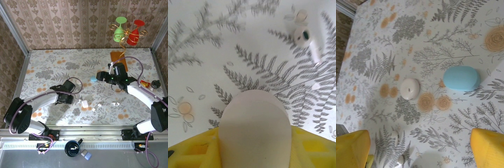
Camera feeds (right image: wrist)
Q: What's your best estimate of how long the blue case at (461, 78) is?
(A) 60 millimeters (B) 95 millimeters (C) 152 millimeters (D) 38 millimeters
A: (A) 60 millimeters
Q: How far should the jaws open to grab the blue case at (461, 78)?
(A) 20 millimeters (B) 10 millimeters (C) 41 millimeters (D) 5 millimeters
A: (C) 41 millimeters
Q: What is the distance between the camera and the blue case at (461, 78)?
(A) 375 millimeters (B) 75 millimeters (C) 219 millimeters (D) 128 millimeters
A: (C) 219 millimeters
